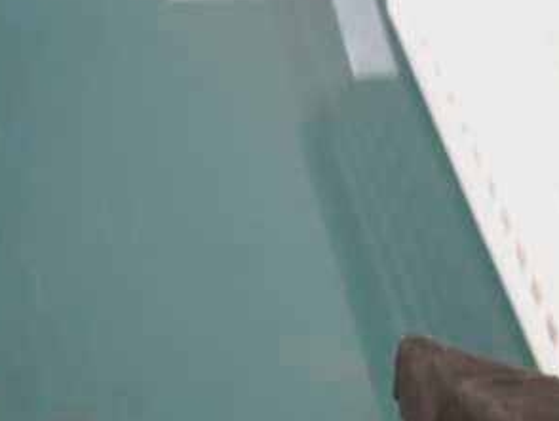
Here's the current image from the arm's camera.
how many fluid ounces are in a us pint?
there are 16 us fluid ounces in a us pint.
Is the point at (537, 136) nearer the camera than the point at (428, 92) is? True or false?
true
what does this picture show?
it's a blurry close view of a plain teal surface with a white object that has a row of small marks or holes on the right and a dark gripper tip in the bottom corner.
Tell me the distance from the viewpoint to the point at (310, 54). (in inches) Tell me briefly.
Depth: 19.9 inches.
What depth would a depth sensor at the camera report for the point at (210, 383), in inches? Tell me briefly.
Roughly 15.2 inches.
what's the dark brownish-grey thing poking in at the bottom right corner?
probably the gripper's fingertip
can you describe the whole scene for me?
most of the view is a smooth teal-green surface, with a soft darker shadow running across it. a white object with a line of small tan marks or holes fills the upper right, and a pale strip sits next to it near the top. a dark brownish-grey gripper tip pokes in at the bottom right.
